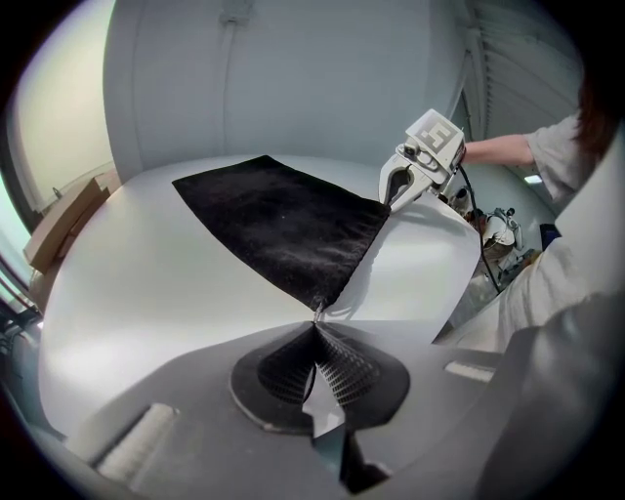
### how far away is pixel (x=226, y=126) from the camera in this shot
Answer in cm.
37 cm

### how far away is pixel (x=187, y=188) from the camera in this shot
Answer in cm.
20 cm

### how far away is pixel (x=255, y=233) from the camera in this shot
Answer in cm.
16 cm

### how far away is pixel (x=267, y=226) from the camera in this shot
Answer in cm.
18 cm

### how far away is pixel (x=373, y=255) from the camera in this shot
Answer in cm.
18 cm

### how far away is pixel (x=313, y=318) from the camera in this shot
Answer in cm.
11 cm

